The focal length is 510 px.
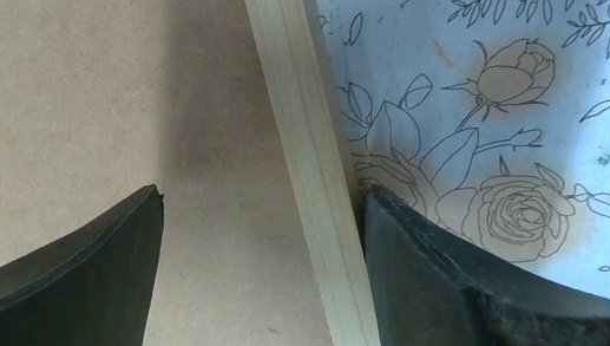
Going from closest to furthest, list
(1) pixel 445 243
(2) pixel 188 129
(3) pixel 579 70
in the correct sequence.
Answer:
(1) pixel 445 243
(3) pixel 579 70
(2) pixel 188 129

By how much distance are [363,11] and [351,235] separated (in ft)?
0.21

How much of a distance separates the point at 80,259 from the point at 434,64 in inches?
3.94

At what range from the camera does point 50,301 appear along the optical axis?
7.3 centimetres

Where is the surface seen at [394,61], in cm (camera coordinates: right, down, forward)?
(2.4, -3.1, 14.1)

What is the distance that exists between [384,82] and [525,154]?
0.04 metres

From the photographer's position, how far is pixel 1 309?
0.06 metres

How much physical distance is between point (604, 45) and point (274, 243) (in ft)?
0.34

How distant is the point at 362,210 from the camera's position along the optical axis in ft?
0.50

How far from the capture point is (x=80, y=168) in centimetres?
16.4

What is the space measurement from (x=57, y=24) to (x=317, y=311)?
120 millimetres

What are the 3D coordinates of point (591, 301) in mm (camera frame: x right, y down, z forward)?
(38, 17, 73)

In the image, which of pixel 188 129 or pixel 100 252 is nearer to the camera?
pixel 100 252

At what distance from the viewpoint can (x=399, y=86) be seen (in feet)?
0.47

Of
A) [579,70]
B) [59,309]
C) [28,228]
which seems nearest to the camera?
[59,309]

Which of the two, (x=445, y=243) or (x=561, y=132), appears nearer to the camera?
(x=445, y=243)

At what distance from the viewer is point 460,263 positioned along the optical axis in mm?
93

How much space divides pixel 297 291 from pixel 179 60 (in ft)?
0.26

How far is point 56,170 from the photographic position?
0.17 meters

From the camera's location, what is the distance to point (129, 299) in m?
0.11

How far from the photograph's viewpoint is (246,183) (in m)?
0.15

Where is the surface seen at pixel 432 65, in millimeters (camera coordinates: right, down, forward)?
(34, -29, 139)

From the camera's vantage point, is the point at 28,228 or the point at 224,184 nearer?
the point at 224,184
